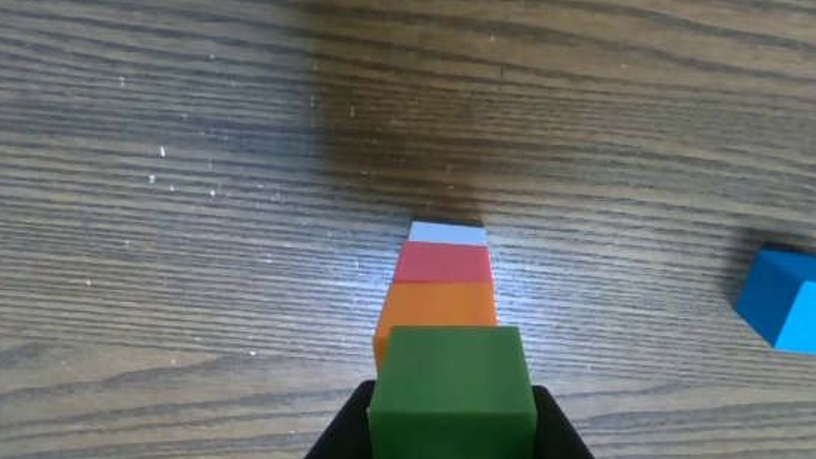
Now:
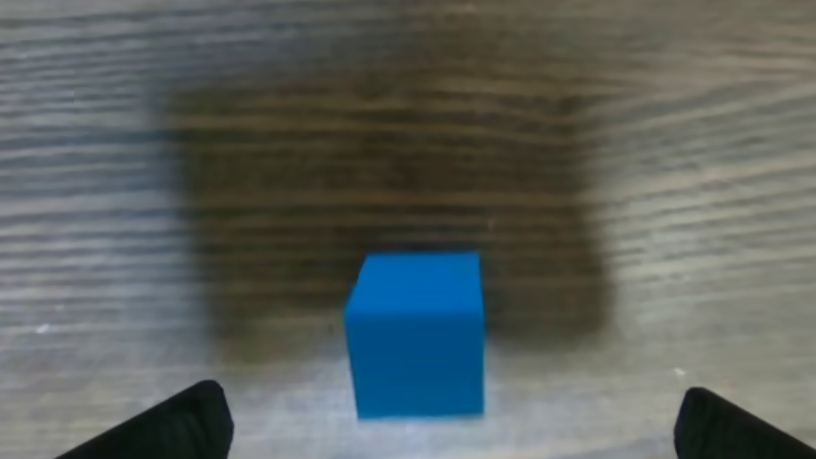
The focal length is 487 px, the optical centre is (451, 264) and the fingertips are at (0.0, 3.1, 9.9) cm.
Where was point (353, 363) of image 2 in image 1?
[795, 313]
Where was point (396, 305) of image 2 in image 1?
out of view
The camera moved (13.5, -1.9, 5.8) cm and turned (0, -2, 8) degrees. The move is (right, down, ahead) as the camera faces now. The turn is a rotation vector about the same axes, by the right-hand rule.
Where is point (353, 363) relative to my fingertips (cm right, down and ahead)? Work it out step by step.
In image 1: (795, 313)
Lens distortion: small
Without the rotation = (795, 313) rotated by (0, 2, -8) degrees = (825, 263)
Disparity in x = 825 - 353 = 472 px
Pixels from centre = 825 - 451 = 374 px
Depth = (focal length * move right - pixels from centre * move ahead) / disparity = (487 * 13.5 - 374 * 5.8) / 472 = (6574.5 - 2169.2) / 472 = 4405.3 / 472 = 9.3 cm
Right of the camera = (x - centre x) * depth / focal length = (353 - 451) * 9.3 / 487 = -1.9 cm
Down from the camera = (y - centre y) * depth / focal length = (363 - 264) * 9.3 / 487 = 1.9 cm
From the fingertips = (right, down, depth) - fingertips = (-1.9, 1.9, 9.3) - (0.0, 3.1, 9.9) = (-1.9, -1.2, -0.6) cm
Between the fingers? maybe
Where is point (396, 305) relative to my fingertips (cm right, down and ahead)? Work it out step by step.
In image 1: out of view, so can't triangulate
Depth by eye: about 9.0 cm
Right of the camera = (x - centre x) * depth / focal length = (396 - 451) * 9.0 / 487 = -1.0 cm
Down from the camera = (y - centre y) * depth / focal length = (305 - 264) * 9.0 / 487 = 0.8 cm
From the fingertips = (right, down, depth) - fingertips = (-1.0, 0.8, 9.0) - (0.0, 3.1, 9.9) = (-1.0, -2.3, -0.9) cm
Between the fingers? no
